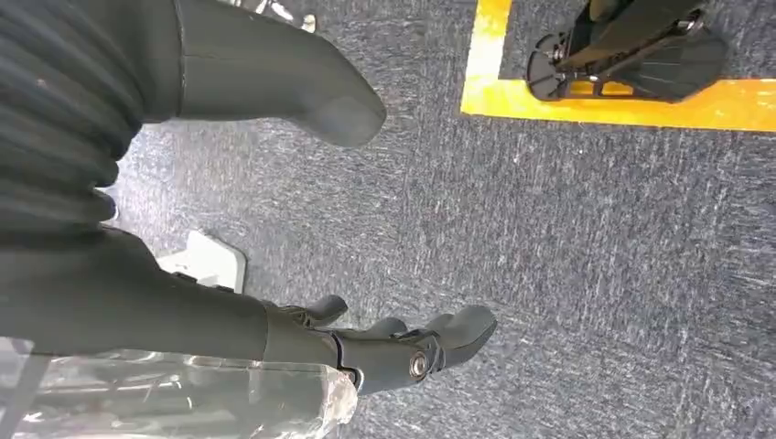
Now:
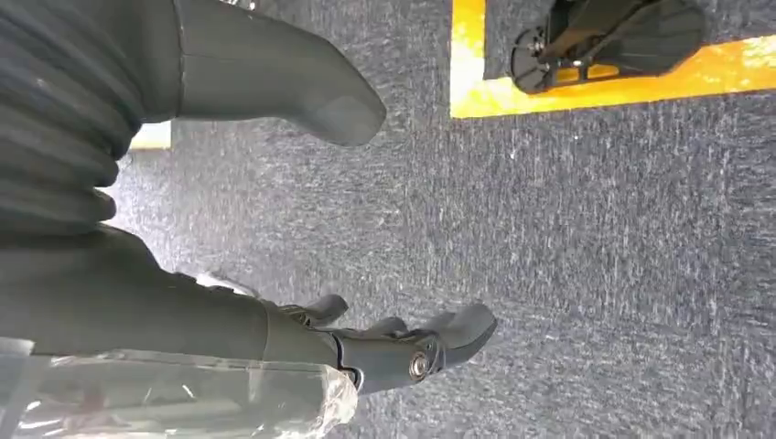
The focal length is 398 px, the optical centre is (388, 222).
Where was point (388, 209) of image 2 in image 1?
[386, 194]
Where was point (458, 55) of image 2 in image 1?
[476, 50]
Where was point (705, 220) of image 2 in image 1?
[692, 252]
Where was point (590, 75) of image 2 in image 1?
[605, 91]
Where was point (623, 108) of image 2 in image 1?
[631, 129]
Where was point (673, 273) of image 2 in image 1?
[651, 298]
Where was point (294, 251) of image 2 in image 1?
[288, 221]
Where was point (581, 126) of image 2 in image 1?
[587, 141]
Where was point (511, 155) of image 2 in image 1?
[515, 159]
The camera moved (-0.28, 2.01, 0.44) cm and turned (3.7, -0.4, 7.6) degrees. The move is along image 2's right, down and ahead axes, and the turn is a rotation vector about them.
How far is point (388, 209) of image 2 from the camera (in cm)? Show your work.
Same point in image 1: (386, 194)
Lens distortion: small
Corrected for the turn = (386, 194) rotated by (-3.7, 0.4, -7.6) degrees = (387, 220)
Shift in y = 220 - 209 = 11 px
Pixels from centre = 220 - 222 = -2 px
Depth = (focal length * move down - pixels from centre * move ahead) / shift = (398 * 2.01 - (-2) * 0.44) / 11 = (799.98 - (-0.88)) / 11 = 800.86 / 11 = 72.8 cm
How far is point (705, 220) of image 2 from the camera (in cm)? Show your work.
Same point in image 1: (692, 252)
Lens distortion: small
Corrected for the turn = (692, 252) rotated by (-3.7, 0.4, -7.6) degrees = (701, 237)
Shift in y = 237 - 220 = 17 px
Pixels from centre = 237 - 222 = 15 px
Depth = (focal length * move down - pixels from centre * move ahead) / shift = (398 * 2.01 - 15 * 0.44) / 17 = (799.98 - 6.6) / 17 = 793.38 / 17 = 46.7 cm
